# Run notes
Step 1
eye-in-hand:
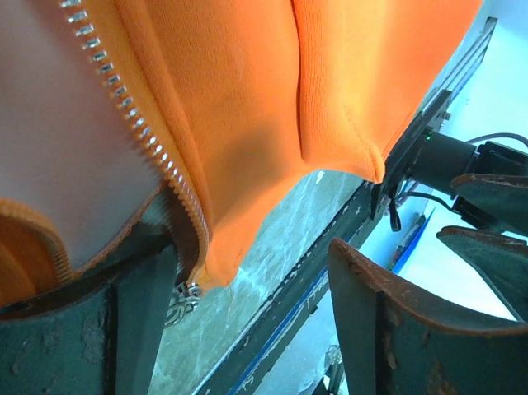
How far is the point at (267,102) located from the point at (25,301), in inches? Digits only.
3.3
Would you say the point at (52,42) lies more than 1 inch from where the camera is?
Yes.
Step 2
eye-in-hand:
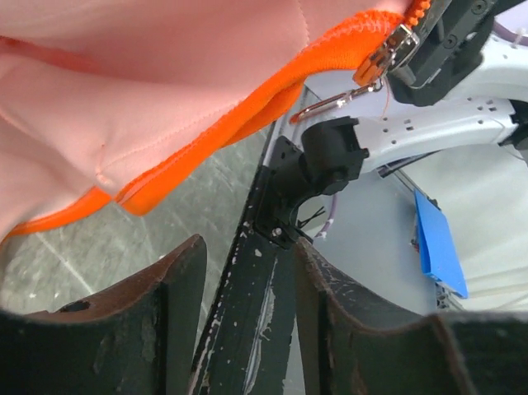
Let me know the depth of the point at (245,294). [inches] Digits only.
17.2
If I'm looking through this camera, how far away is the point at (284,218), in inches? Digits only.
20.4
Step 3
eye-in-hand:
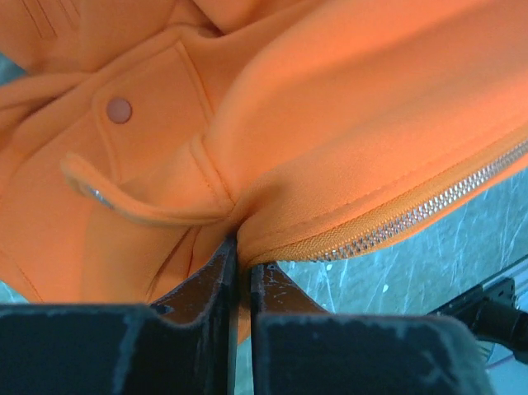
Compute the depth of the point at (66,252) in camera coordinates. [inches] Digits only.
9.9
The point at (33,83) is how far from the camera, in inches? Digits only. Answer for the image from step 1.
2.5
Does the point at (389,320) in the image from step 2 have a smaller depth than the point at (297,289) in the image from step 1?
Yes.
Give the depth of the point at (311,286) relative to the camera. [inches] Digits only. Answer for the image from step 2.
3.7
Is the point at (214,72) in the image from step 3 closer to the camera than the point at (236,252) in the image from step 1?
No.
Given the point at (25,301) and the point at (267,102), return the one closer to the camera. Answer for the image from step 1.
point at (25,301)
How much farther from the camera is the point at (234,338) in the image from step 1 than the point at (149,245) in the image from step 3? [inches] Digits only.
2.4
